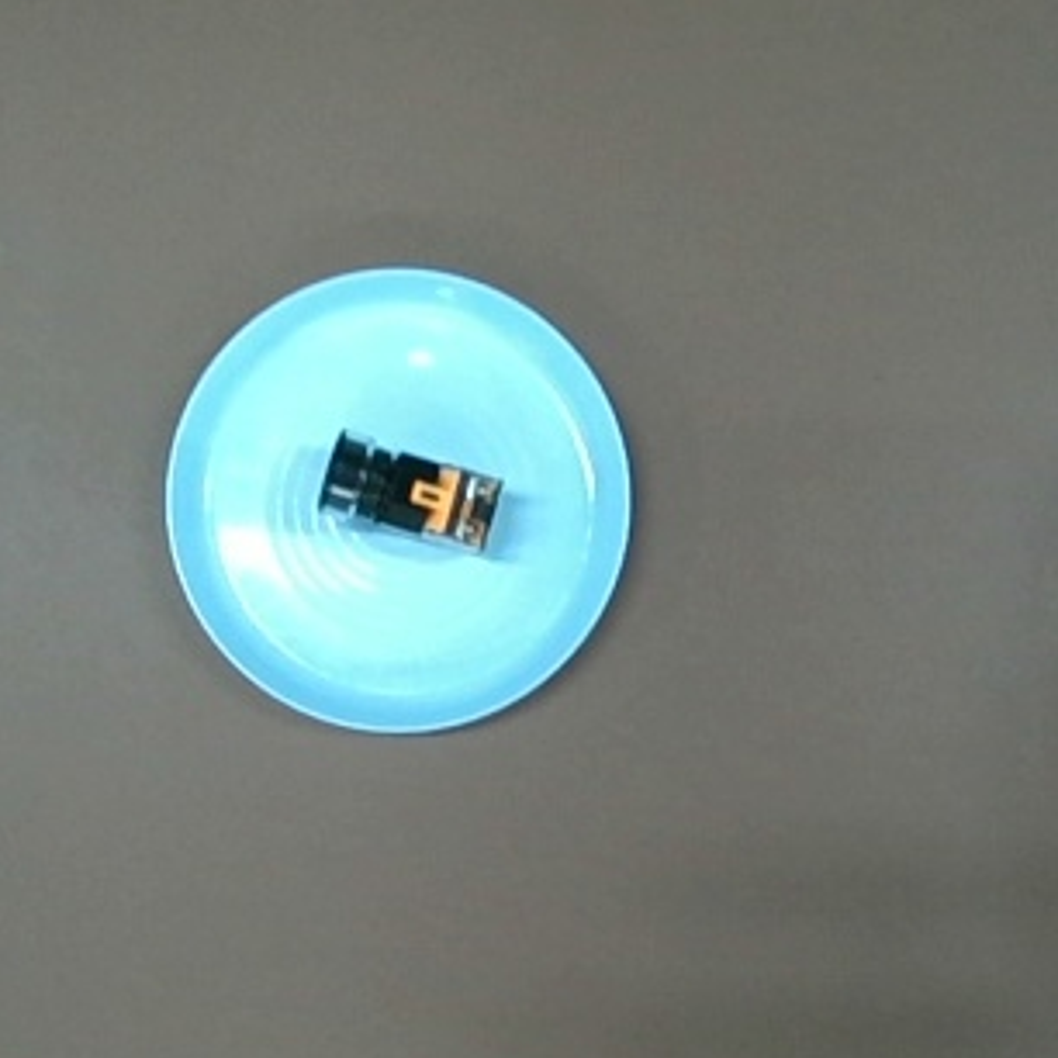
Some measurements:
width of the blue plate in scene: 188 mm.
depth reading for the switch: 518 mm.
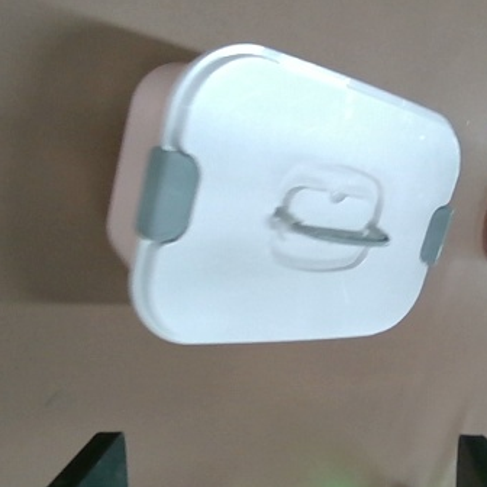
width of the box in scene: 236 mm.
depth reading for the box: 427 mm.
